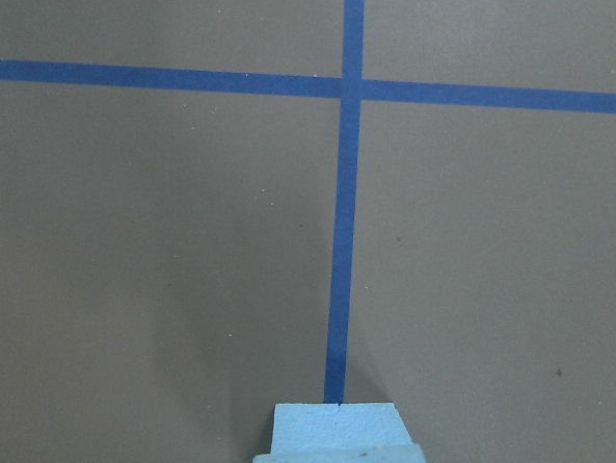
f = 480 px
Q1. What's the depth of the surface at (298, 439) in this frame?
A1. Approx. 201 millimetres.

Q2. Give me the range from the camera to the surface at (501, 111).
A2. Approx. 240 millimetres.

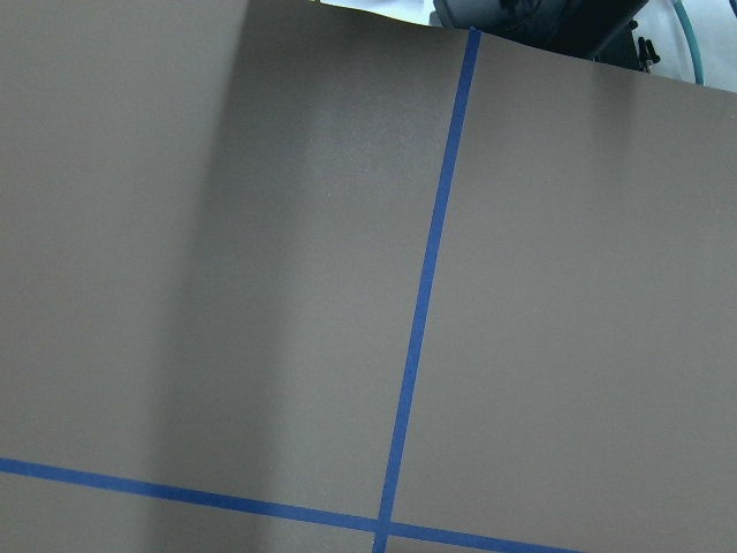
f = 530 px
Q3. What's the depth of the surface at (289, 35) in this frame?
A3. Approx. 429 millimetres.

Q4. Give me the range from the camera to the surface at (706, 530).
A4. Approx. 430 millimetres.

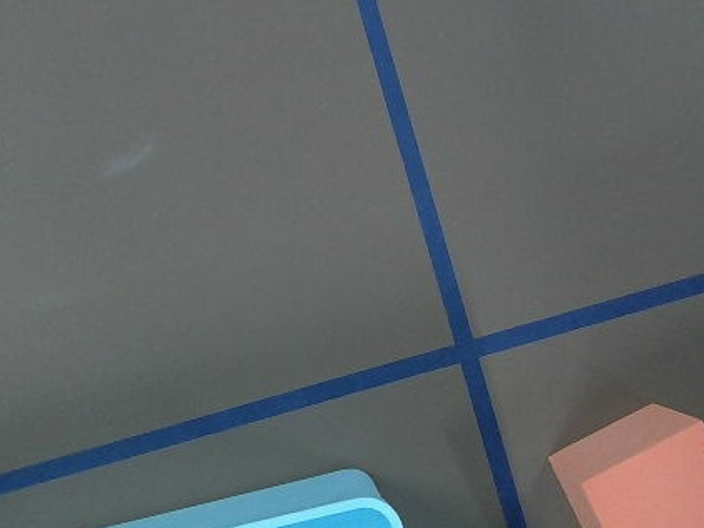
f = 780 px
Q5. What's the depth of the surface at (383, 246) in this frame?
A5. Approx. 407 millimetres.

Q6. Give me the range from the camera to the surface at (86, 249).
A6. Approx. 405 millimetres.

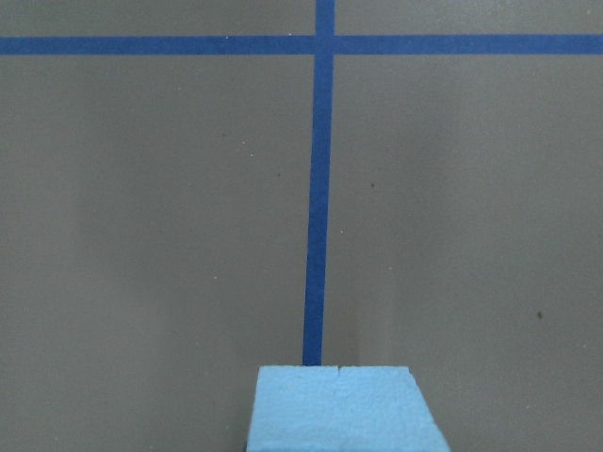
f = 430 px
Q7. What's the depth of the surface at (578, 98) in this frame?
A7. Approx. 217 millimetres.

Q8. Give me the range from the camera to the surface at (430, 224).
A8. Approx. 223 millimetres.

